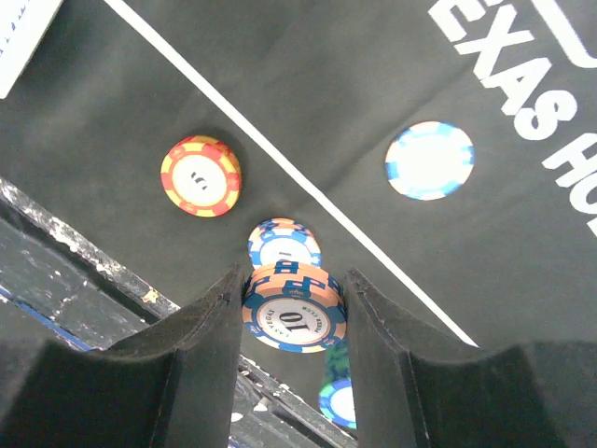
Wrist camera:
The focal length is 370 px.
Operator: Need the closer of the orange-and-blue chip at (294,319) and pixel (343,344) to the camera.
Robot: The orange-and-blue chip at (294,319)
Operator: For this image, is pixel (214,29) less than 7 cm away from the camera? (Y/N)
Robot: N
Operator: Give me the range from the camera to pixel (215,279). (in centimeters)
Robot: Approximately 23.8 cm
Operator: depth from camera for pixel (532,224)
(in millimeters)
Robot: Approximately 194 mm
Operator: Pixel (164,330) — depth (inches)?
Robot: Approximately 3.3 in
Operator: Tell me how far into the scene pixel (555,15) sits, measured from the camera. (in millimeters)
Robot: Approximately 147 mm
